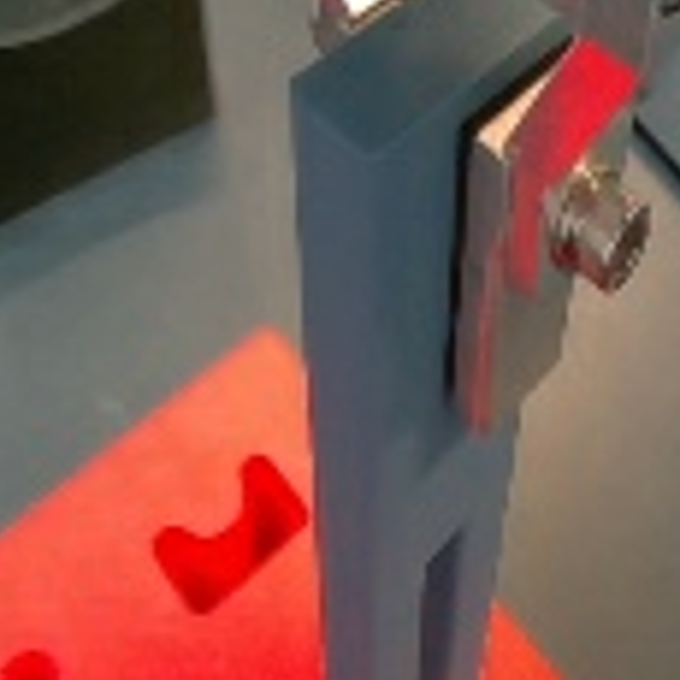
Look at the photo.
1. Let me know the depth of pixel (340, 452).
Depth: 15.2cm.
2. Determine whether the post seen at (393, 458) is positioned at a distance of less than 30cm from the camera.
Yes
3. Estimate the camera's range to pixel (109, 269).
Close to 40.6cm.
